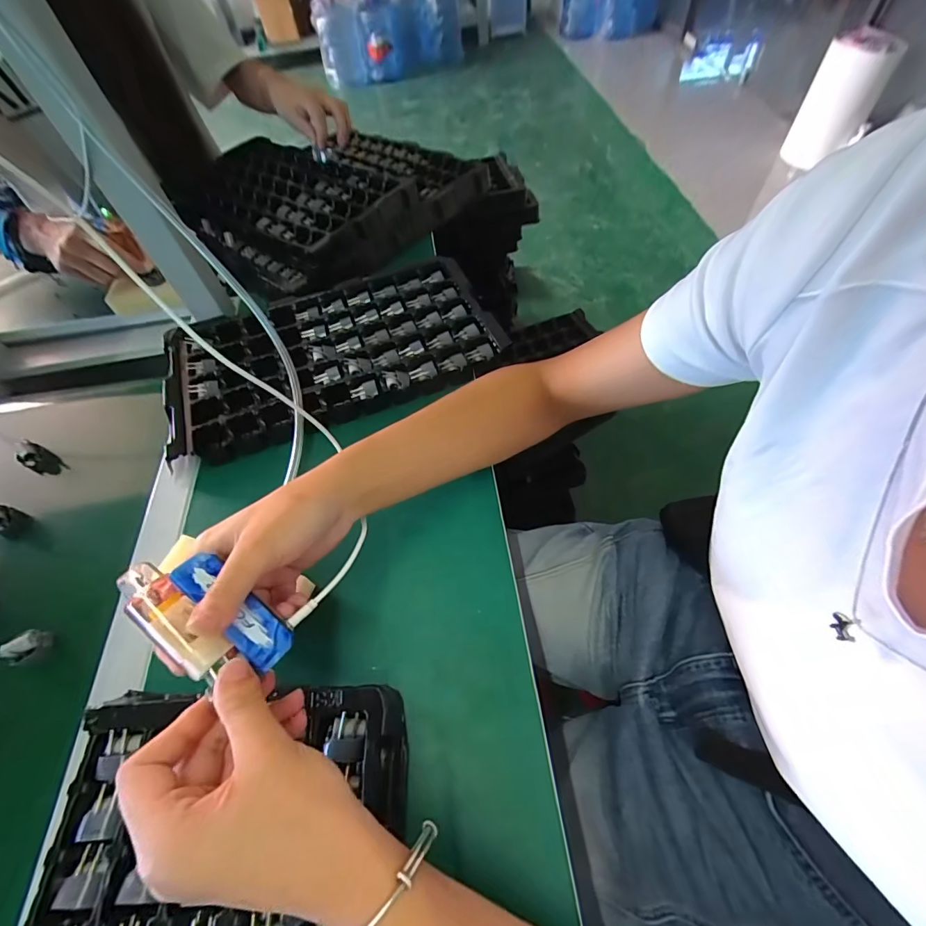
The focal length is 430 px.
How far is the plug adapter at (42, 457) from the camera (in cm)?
47.5
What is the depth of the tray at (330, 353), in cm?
50.1
